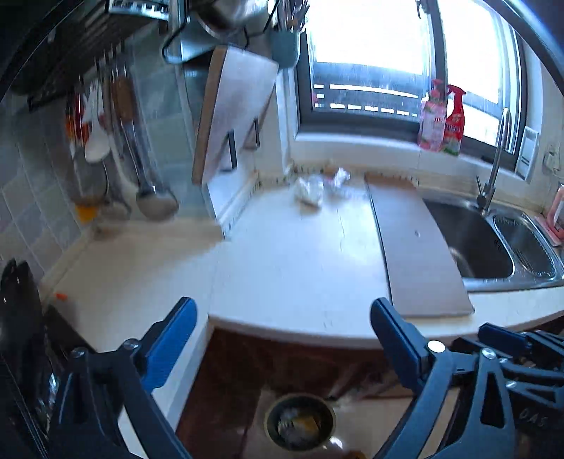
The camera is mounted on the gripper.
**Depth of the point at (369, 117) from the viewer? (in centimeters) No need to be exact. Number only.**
68

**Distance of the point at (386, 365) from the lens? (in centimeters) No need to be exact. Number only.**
33

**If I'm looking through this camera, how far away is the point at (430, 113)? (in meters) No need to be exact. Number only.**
0.50

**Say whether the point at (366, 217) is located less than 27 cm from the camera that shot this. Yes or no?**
no

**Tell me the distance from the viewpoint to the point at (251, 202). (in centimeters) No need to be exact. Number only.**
58

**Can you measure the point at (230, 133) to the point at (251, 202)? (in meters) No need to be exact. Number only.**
0.25

